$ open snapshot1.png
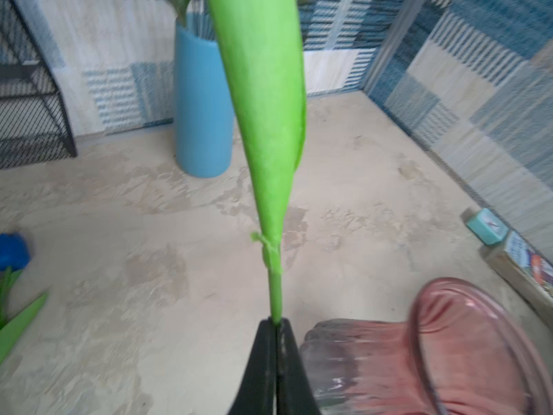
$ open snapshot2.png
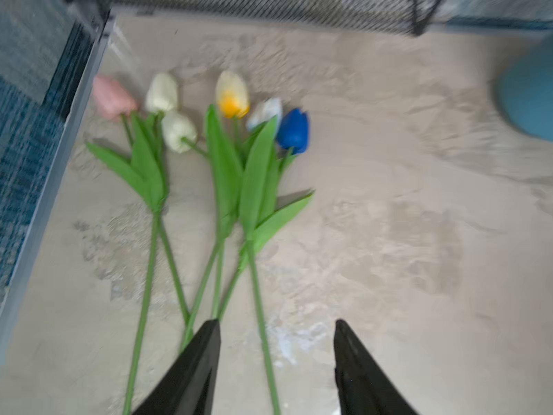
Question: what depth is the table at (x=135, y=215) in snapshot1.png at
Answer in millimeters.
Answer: 359

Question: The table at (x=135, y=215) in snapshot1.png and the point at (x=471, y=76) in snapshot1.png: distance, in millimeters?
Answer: 799

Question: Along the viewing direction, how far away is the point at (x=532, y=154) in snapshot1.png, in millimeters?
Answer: 531

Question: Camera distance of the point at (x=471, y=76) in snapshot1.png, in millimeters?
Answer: 572

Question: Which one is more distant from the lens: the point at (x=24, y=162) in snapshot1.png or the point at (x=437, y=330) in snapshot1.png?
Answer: point at (x=24, y=162) in snapshot1.png

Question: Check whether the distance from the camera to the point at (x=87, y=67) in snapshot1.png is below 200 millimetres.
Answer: no

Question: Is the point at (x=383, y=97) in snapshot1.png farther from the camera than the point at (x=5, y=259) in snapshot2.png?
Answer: yes

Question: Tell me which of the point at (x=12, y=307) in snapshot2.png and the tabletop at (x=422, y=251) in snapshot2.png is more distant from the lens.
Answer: point at (x=12, y=307) in snapshot2.png

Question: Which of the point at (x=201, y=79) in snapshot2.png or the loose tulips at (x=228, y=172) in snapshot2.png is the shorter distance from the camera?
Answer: loose tulips at (x=228, y=172) in snapshot2.png

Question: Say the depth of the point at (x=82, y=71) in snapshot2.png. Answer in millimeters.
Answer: 345

